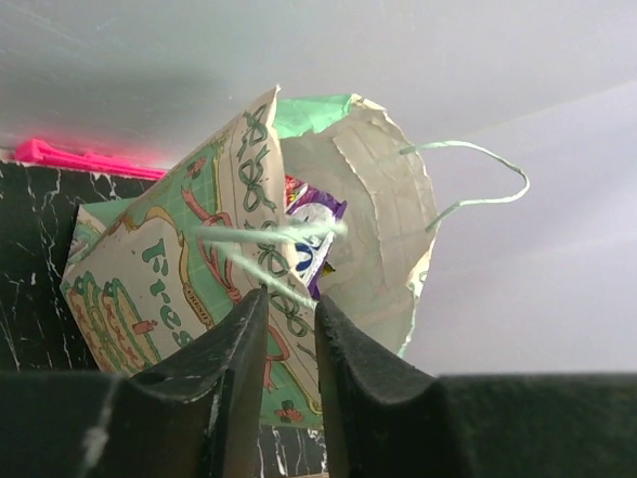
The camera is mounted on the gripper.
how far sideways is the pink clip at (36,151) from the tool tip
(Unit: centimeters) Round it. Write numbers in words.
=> Left: twenty centimetres
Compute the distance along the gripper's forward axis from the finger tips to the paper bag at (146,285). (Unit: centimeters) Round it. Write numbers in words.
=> Six centimetres
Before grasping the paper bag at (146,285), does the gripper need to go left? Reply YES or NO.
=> YES
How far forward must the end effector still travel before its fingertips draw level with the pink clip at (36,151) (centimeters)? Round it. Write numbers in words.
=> Eighteen centimetres
